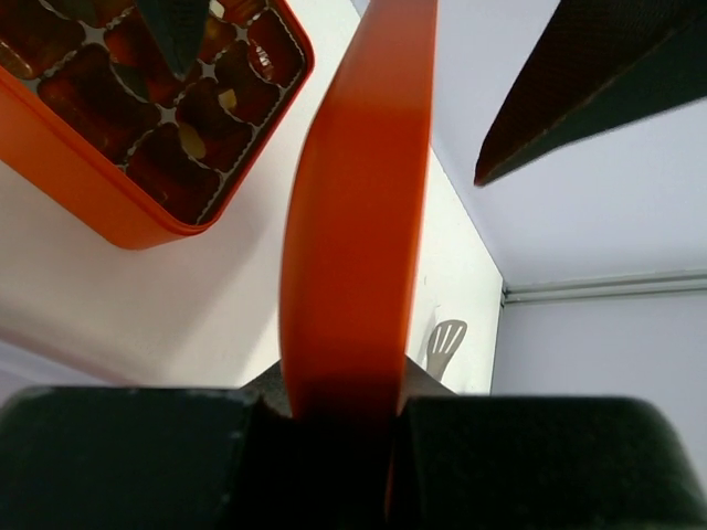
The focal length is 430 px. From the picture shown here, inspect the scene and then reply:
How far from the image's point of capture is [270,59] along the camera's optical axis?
0.292 m

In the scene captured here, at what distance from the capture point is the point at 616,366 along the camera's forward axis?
68.8 centimetres

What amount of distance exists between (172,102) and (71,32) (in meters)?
0.051

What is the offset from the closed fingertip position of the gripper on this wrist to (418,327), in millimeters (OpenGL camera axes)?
(76, -55, -355)

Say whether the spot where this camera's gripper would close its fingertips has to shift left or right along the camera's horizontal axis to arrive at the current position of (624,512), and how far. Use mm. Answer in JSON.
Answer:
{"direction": "right", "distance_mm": 21}

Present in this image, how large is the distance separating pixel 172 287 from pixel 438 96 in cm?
44.4

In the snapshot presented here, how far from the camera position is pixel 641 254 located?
69.4 cm

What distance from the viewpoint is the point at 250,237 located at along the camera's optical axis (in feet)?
1.024

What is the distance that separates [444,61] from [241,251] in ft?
1.230

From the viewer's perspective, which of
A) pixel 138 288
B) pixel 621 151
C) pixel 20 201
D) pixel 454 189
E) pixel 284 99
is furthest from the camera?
pixel 454 189

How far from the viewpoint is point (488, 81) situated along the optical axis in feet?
1.733

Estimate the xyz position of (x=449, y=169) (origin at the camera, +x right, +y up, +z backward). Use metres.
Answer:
(0.143, 0.145, -0.657)

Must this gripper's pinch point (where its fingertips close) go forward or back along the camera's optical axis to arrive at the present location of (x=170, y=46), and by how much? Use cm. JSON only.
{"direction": "back", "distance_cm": 3.8}

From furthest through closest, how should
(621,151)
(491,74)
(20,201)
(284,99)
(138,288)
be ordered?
(621,151) > (491,74) > (284,99) > (138,288) > (20,201)

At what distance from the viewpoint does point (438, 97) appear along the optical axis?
1.863ft

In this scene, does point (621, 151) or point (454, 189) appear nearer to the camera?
point (621, 151)

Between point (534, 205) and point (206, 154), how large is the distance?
0.551 meters

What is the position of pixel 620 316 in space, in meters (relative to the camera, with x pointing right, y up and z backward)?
(0.454, -0.089, -0.733)

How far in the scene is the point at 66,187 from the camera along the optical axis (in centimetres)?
19.8

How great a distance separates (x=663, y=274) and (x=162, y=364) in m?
0.778

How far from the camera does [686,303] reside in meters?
0.688

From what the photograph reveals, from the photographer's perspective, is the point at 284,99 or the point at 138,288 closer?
the point at 138,288

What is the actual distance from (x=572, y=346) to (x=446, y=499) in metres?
0.814

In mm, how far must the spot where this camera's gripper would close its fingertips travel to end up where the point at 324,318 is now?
96

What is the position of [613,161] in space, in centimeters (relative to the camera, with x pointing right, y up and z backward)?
(34.4, 13.7, -57.0)

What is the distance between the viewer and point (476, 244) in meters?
0.700
